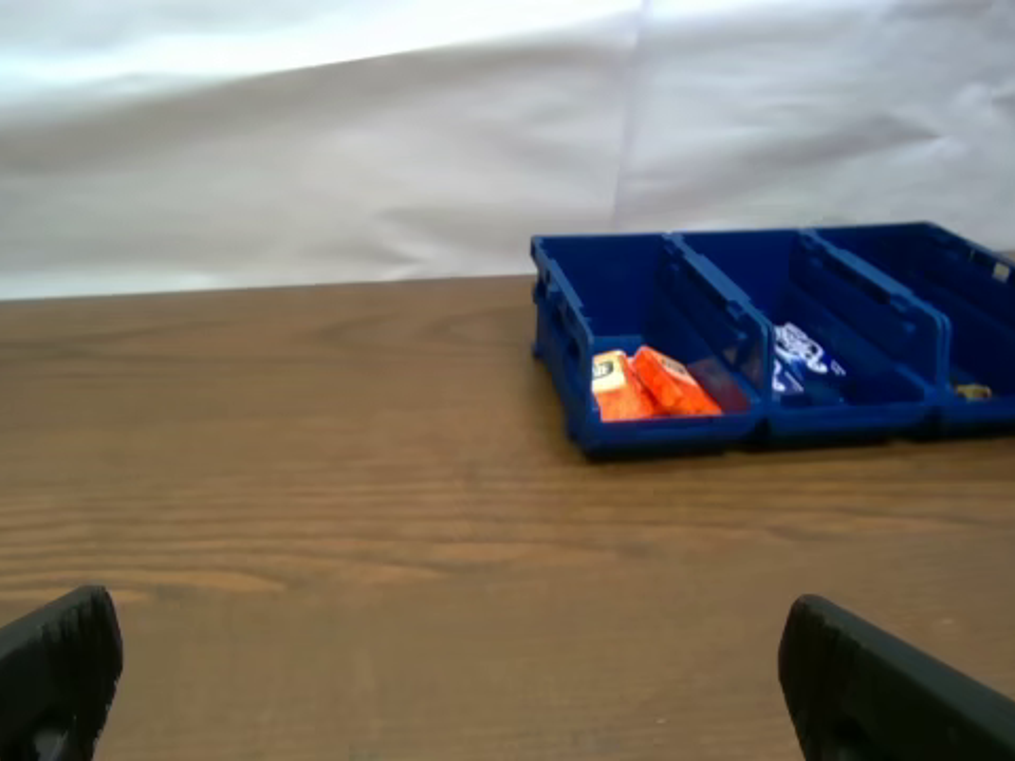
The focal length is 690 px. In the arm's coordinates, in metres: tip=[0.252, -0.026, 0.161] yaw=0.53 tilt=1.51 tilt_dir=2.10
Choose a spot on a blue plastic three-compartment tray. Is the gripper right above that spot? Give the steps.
Blue plastic three-compartment tray: at (931, 316)
Spot straight below the gripper: below the image
Offset right in the image ≈ 0.250 m
Offset up in the image ≈ 0.287 m
Image right, in the arm's axes = (cos(yaw), sin(yaw)) = (cos(0.53), sin(0.53)) = (0.863, 0.506)
Image up, in the arm's axes = (-sin(yaw), cos(yaw)) = (-0.506, 0.863)
Move = offset right * image right + offset up * image up = 0.250 * (0.863, 0.506) + 0.287 * (-0.506, 0.863) = (0.071, 0.374) m
Goal = tip + move = (0.252, -0.026) + (0.071, 0.374) = (0.323, 0.348) m
Length of the move = sqrt(0.071^2 + 0.374^2) = 0.381 m
Lined up (within 0.02 m)? 0.381 >= 0.02, so no
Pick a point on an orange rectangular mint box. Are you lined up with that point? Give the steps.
Orange rectangular mint box: at (669, 381)
Spot straight below the gripper: below the image
Offset right in the image ≈ 0.115 m
Offset up in the image ≈ 0.280 m
Image right, in the arm's axes = (cos(yaw), sin(yaw)) = (cos(0.53), sin(0.53)) = (0.863, 0.506)
Image up, in the arm's axes = (-sin(yaw), cos(yaw)) = (-0.506, 0.863)
Move = offset right * image right + offset up * image up = 0.115 * (0.863, 0.506) + 0.280 * (-0.506, 0.863) = (-0.042, 0.300) m
Goal = tip + move = (0.252, -0.026) + (-0.042, 0.300) = (0.210, 0.274) m
Length of the move = sqrt((-0.042)^2 + 0.300^2) = 0.303 m
Lined up (within 0.02 m)? 0.303 >= 0.02, so no
